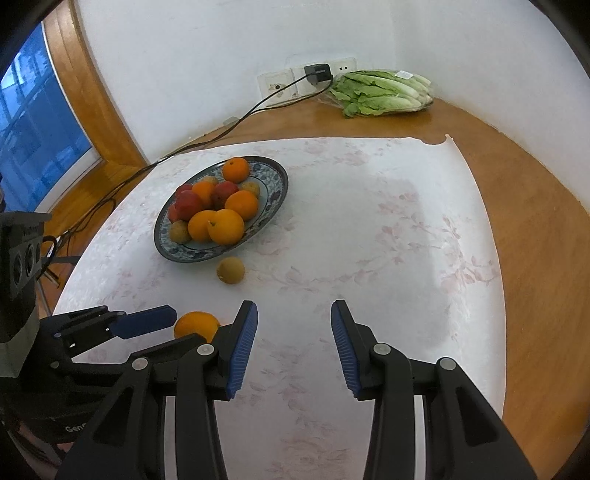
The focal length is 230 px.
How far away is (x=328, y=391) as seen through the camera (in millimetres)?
132

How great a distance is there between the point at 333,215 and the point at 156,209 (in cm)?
27.2

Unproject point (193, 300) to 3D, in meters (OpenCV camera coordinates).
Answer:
(-0.095, 0.049, 0.197)

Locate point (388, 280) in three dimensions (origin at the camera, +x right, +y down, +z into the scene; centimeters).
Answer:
(7.5, 2.5, 16.8)

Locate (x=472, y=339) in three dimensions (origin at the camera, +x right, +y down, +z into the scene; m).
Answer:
(0.134, 0.067, 0.120)

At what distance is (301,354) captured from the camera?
152 mm

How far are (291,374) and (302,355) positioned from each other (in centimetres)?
1.7

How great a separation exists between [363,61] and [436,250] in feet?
1.959

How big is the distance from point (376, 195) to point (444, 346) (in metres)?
0.162

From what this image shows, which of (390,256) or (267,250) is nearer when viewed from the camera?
(390,256)

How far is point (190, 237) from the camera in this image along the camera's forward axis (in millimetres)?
233

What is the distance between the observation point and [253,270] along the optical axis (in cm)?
20.4

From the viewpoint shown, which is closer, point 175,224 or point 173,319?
point 173,319

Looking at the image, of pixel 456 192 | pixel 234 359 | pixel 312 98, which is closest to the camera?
pixel 234 359

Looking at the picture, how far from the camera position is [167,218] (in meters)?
0.265

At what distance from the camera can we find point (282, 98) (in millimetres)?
478

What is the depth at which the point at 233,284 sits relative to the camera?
7.85 inches

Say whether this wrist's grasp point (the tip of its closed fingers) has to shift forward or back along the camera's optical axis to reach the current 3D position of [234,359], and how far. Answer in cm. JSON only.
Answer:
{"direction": "back", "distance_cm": 5.5}

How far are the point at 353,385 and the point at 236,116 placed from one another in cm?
58.2

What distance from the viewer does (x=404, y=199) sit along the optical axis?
0.212 meters

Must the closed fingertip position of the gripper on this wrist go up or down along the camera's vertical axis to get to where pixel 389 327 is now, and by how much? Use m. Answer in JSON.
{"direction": "down", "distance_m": 0.020}

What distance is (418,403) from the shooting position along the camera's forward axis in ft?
0.357

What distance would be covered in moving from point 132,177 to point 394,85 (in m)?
0.630

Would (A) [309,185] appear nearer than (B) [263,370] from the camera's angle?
No

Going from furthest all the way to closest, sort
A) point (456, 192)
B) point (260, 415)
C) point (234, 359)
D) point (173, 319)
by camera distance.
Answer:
point (456, 192) → point (173, 319) → point (260, 415) → point (234, 359)

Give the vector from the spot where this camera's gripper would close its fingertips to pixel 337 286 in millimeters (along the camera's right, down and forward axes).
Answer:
(34, -7, 48)

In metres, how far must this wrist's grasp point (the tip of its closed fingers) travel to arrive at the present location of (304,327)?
0.041
